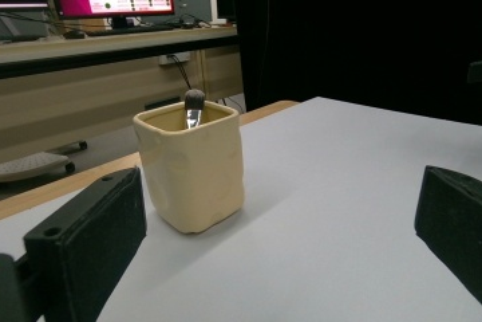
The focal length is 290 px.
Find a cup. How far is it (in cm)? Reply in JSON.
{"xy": [192, 172], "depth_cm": 25.1}
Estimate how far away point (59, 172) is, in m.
1.744
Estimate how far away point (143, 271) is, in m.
0.248
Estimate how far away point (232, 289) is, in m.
0.228
